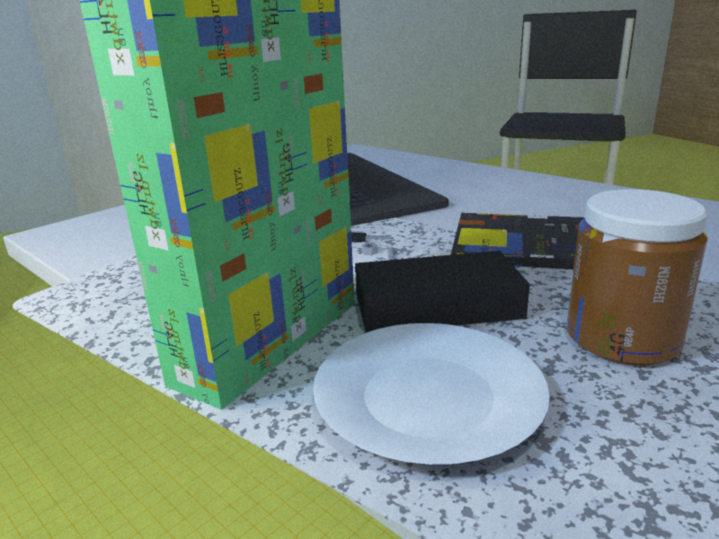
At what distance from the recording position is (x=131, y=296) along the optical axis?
1.846 feet

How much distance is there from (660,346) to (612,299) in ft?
0.16

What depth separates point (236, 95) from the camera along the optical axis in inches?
13.77

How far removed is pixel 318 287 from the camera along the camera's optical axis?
0.47 m

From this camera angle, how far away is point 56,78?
6.672ft

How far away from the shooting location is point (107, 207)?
2.10 m

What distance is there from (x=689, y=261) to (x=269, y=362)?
304 millimetres

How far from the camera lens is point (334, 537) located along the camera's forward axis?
1052 millimetres

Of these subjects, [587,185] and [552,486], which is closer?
[552,486]

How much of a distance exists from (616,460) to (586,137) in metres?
1.91

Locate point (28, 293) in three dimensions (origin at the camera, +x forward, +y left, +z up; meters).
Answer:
(2.076, 1.210, -0.087)

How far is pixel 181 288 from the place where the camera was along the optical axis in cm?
36.3

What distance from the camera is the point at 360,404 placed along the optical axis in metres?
0.38

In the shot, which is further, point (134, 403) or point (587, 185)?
point (134, 403)

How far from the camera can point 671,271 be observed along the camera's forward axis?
38.2 cm

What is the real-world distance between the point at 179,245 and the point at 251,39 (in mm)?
135

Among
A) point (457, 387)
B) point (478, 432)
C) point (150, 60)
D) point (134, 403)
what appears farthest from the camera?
point (134, 403)

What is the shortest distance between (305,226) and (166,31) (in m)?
0.18

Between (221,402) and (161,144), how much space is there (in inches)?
6.96

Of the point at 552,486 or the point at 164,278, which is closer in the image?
the point at 552,486

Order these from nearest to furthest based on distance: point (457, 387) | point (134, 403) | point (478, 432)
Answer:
point (478, 432), point (457, 387), point (134, 403)

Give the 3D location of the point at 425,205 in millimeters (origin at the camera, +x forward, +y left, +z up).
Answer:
(754, -88, 85)

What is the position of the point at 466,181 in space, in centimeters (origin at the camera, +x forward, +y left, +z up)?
(88.7, -16.8, 13.7)
